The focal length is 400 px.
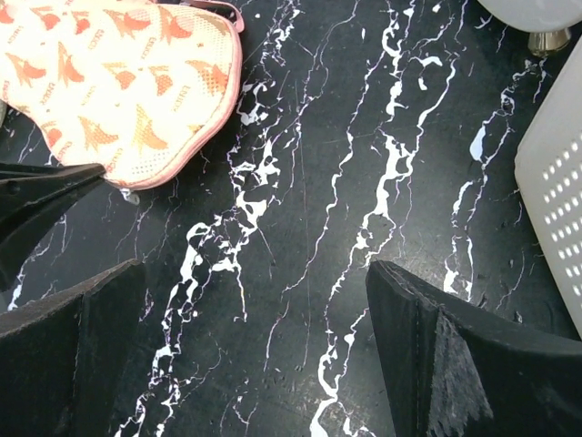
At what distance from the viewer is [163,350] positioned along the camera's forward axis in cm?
31.1

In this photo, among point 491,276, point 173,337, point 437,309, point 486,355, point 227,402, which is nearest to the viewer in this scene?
point 486,355

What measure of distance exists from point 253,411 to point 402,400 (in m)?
0.200

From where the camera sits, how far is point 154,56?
311 millimetres

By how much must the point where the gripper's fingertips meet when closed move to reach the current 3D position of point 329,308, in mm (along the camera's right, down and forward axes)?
(41, 46, 138)

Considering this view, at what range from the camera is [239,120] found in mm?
342

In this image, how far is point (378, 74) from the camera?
0.319m

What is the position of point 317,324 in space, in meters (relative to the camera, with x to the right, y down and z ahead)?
(0.019, 0.077, 0.286)

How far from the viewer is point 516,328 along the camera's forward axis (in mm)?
85

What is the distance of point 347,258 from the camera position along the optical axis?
0.957ft

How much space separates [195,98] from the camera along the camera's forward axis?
295 millimetres

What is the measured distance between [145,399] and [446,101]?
32.8 cm

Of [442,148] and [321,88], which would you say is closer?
[442,148]

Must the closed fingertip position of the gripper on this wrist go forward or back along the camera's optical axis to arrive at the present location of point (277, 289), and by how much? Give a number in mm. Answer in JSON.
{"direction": "forward", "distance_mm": 151}

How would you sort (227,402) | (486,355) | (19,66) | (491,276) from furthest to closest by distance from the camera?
(19,66) → (227,402) → (491,276) → (486,355)

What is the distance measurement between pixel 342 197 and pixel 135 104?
0.578ft

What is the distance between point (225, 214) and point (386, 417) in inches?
7.49

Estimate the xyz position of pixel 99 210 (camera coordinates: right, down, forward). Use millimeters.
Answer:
(-178, -7, 358)

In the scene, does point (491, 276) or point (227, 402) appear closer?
point (491, 276)

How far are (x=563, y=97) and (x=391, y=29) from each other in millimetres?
182

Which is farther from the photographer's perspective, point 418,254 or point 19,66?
point 19,66

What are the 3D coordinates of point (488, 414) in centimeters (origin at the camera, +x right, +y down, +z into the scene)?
(3.5, 3.5, 7.1)

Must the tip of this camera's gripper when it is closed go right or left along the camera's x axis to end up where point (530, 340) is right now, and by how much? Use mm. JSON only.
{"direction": "right", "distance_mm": 58}

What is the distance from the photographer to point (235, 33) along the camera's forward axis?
1.023ft

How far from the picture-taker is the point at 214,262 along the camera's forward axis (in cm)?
31.8

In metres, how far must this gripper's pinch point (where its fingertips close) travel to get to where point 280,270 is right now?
0.155

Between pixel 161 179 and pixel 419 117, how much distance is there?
0.653 ft
